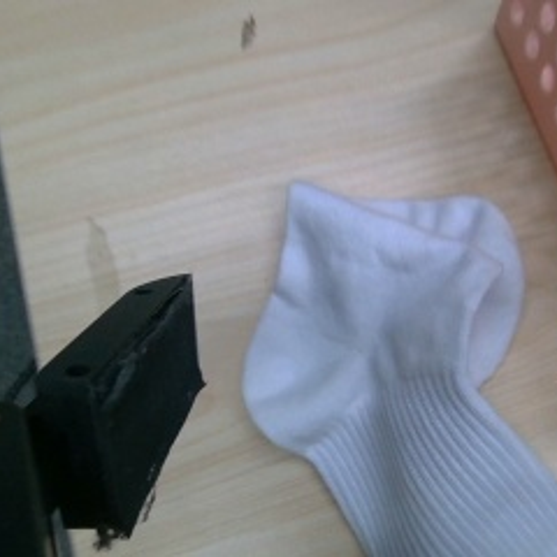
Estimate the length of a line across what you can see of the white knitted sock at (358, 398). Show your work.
Physical span: about 9.3 cm
Edge pixels: (261, 428), (503, 354)
Apparent span = sqrt((503 - 261)^2 + (428 - 354)^2) = 253 px
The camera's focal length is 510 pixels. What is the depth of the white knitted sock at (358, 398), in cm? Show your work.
Depth = focal length * physical span / apparent span = 510 * 9.3 / 253 = 18.7 cm
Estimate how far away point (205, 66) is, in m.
0.214
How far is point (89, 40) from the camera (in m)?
0.216
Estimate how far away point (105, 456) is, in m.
0.066
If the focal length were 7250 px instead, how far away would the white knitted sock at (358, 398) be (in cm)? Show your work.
Depth = focal length * physical span / apparent span = 7250 * 9.3 / 253 = 266.5 cm
